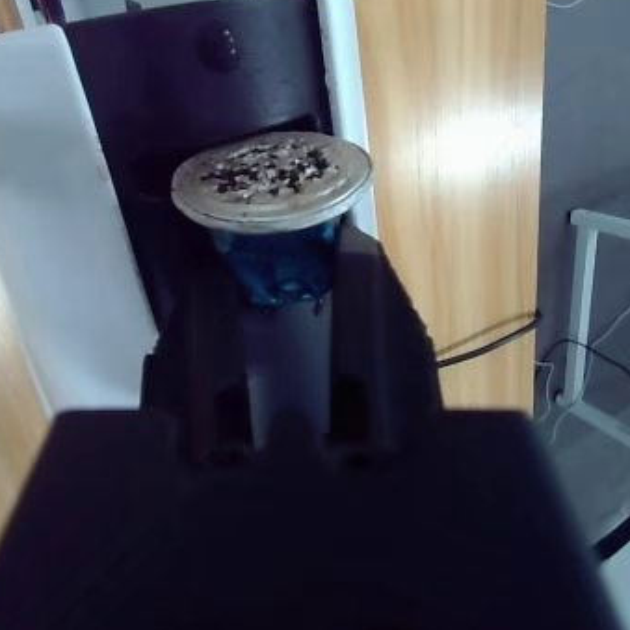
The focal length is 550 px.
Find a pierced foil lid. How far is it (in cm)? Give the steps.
Pixel: (279, 181)
Endpoints: (173, 183), (368, 183)
Size in pixels = 368 − 173 = 195 px
Actual size ≈ 3.5 cm
Depth = focal length × actual size / size in pixels = 550 × 3.5 / 195 = 9.9 cm
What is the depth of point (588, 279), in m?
1.821
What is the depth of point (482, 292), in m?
0.490
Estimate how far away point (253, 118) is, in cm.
10.8
